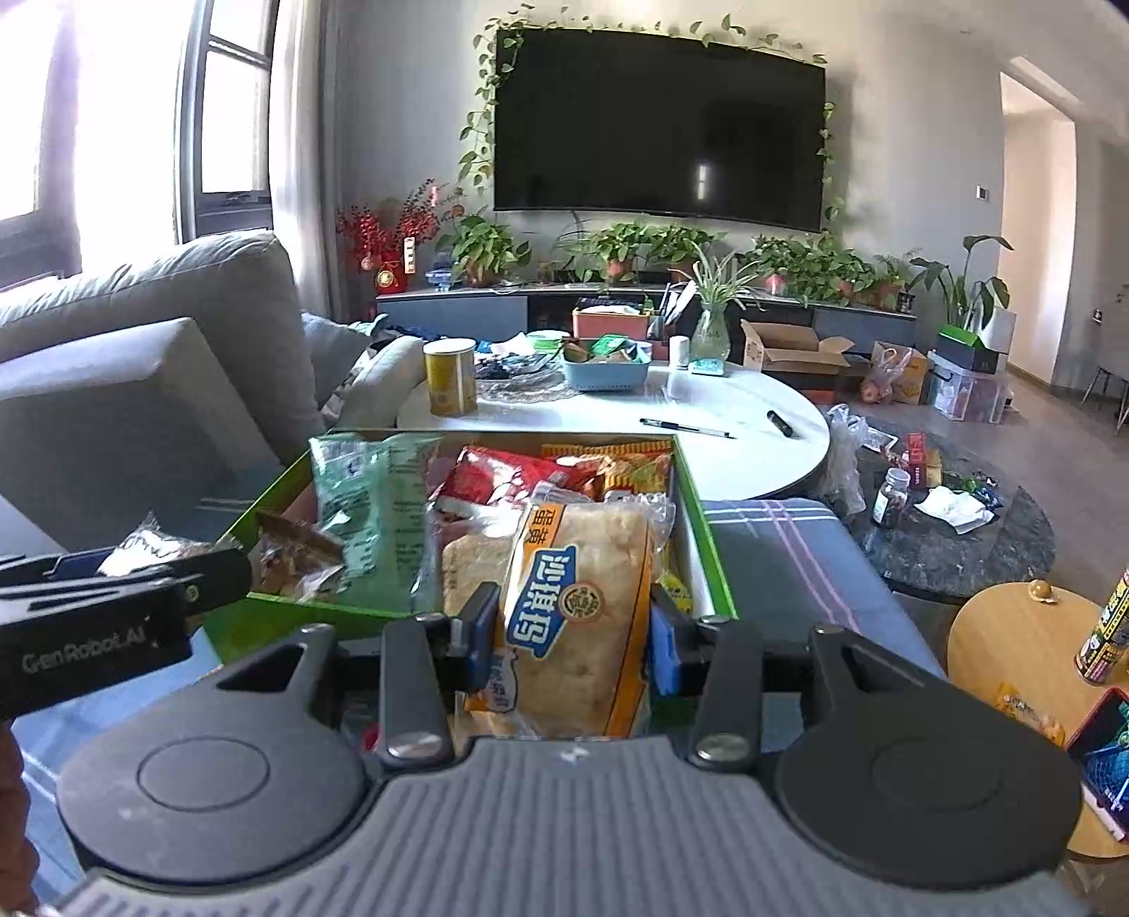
When the green packet at (367, 508) is dragged toward the photo's centre, which side of it leads, right or left? -> right
Suppose another picture is butted against this photo's right edge. Is the blue striped cloth at (777, 551) nearer that shared border than the opposite edge? -> yes
